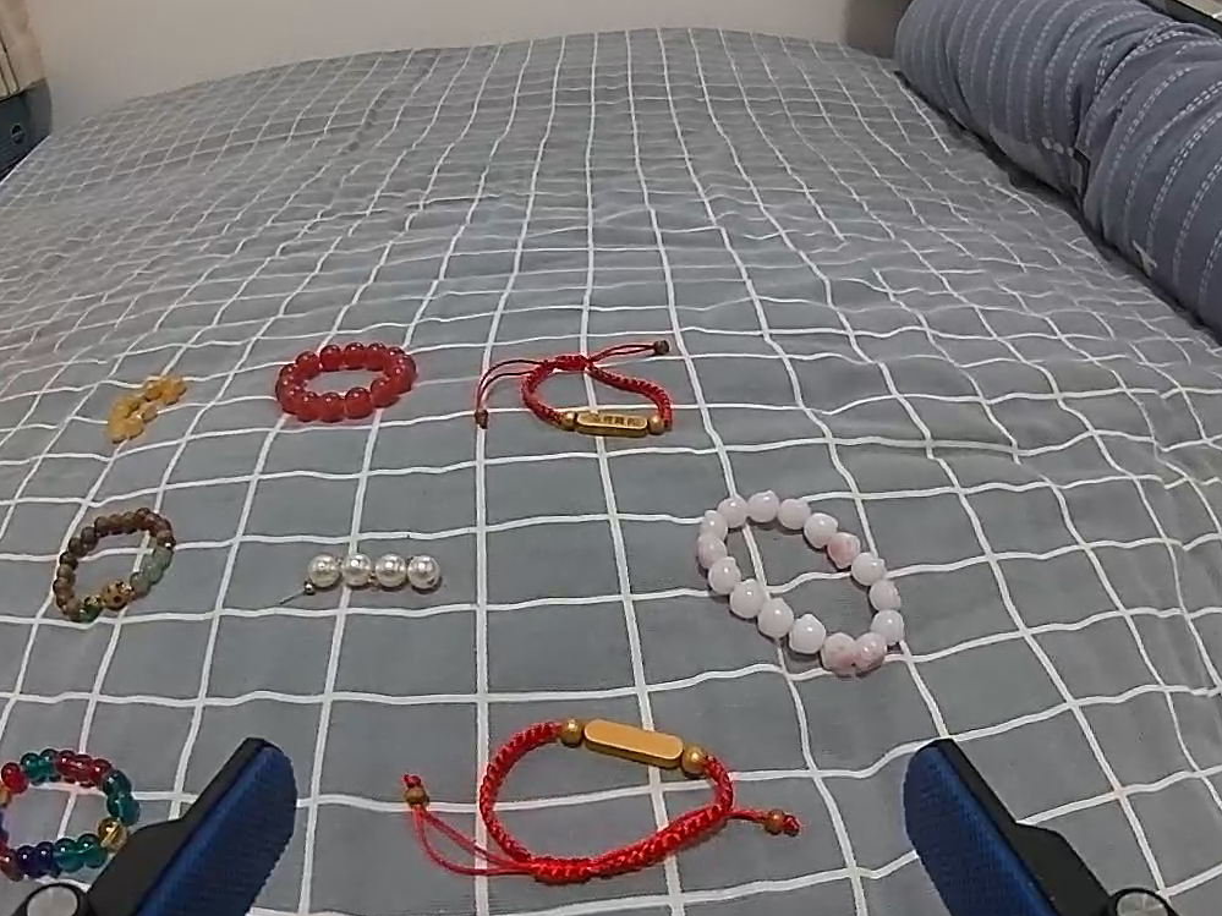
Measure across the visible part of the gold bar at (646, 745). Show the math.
Actual size ≈ 2.8 cm
Endpoints: (584, 731), (680, 754)
Apparent size = √((680 − 584)² + (754 − 731)²) = 99 px
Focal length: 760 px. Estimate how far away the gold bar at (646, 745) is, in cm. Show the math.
Depth = focal length × actual size / apparent size = 760 × 2.8 / 99 = 21.5 cm
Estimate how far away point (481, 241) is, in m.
0.510
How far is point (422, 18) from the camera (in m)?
0.958
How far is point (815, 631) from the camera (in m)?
0.235
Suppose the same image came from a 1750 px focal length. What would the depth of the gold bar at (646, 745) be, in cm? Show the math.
Depth = focal length × actual size / apparent size = 1750 × 2.8 / 99 = 49.5 cm
